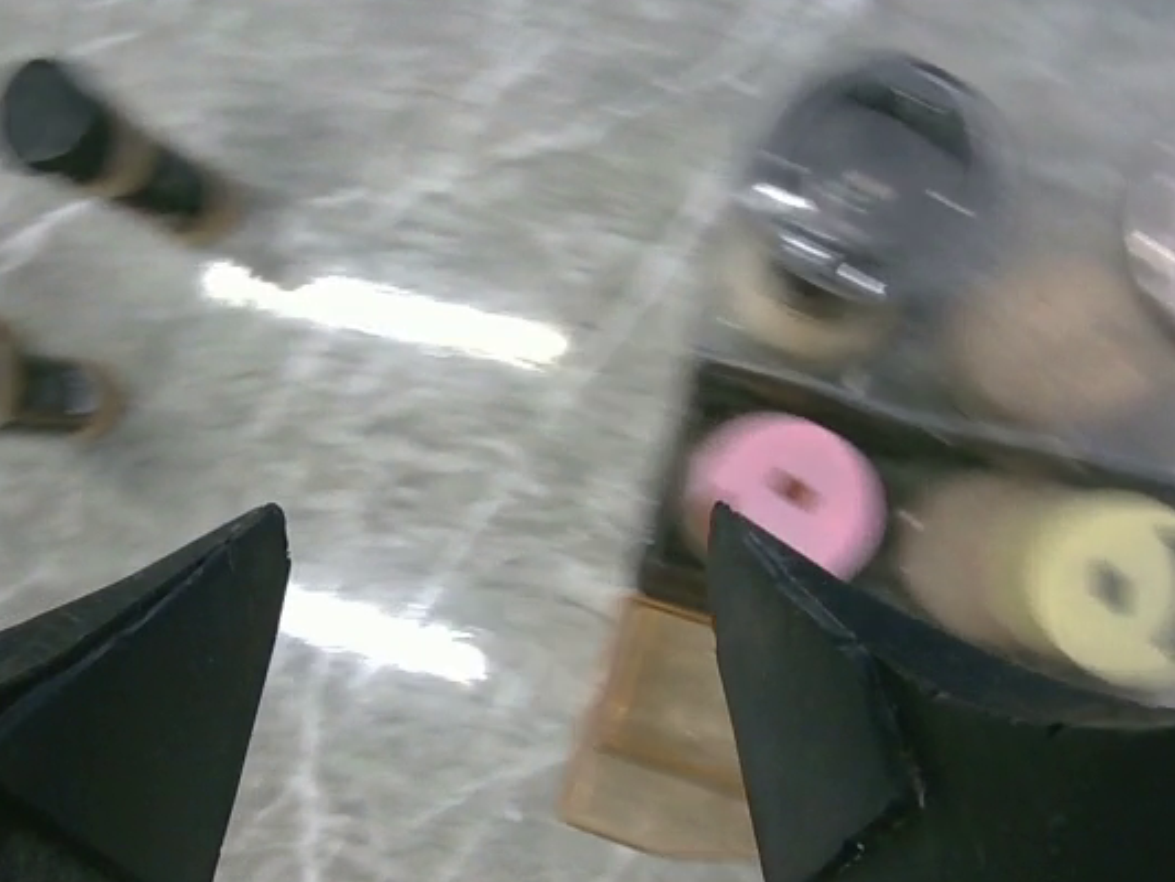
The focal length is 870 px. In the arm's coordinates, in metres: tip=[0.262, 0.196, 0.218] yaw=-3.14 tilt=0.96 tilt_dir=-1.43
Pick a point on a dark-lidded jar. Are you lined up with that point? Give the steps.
Dark-lidded jar: pixel (858, 206)
Spot straight below the gripper: (613, 503)
Gap right in the image ~ 0.074 m
Gap up in the image ~ 0.077 m
Image right, in the arm's axes = (cos(yaw), sin(yaw)) = (cos(-3.14), sin(-3.14)) = (-1.000, -0.002)
Image up, in the arm's axes = (-sin(yaw), cos(yaw)) = (0.002, -1.000)
Move = gap right * image right + gap up * image up = 0.074 * (-1.000, -0.002) + 0.077 * (0.002, -1.000) = (-0.074, -0.077) m
Goal = tip + move = (0.262, 0.196) + (-0.074, -0.077) = (0.188, 0.119) m
Length of the move = sqrt((-0.074)**2 + (-0.077)**2) = 0.107 m
Lined up (within 0.02 m)? 0.107 >= 0.02, so no
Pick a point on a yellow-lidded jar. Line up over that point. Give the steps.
Yellow-lidded jar: pixel (1120, 587)
Spot straight below the gripper: (613, 503)
Gap right in the image ~ 0.141 m
Gap up in the image ~ -0.018 m
Image right, in the arm's axes = (cos(yaw), sin(yaw)) = (cos(-3.14), sin(-3.14)) = (-1.000, -0.002)
Image up, in the arm's axes = (-sin(yaw), cos(yaw)) = (0.002, -1.000)
Move = gap right * image right + gap up * image up = 0.141 * (-1.000, -0.002) + (-0.018) * (0.002, -1.000) = (-0.141, 0.018) m
Goal = tip + move = (0.262, 0.196) + (-0.141, 0.018) = (0.121, 0.214) m
Length of the move = sqrt((-0.141)**2 + 0.018**2) = 0.142 m
Lined up to begin with (within 0.02 m)? 0.142 >= 0.02, so no
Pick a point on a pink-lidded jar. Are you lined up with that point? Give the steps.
Pink-lidded jar: pixel (785, 495)
Spot straight below the gripper: (613, 503)
Gap right in the image ~ 0.058 m
Gap up in the image ~ 0.005 m
Image right, in the arm's axes = (cos(yaw), sin(yaw)) = (cos(-3.14), sin(-3.14)) = (-1.000, -0.002)
Image up, in the arm's axes = (-sin(yaw), cos(yaw)) = (0.002, -1.000)
Move = gap right * image right + gap up * image up = 0.058 * (-1.000, -0.002) + 0.005 * (0.002, -1.000) = (-0.058, -0.005) m
Goal = tip + move = (0.262, 0.196) + (-0.058, -0.005) = (0.204, 0.191) m
Length of the move = sqrt((-0.058)**2 + (-0.005)**2) = 0.058 m
Lined up (within 0.02 m)? 0.058 >= 0.02, so no
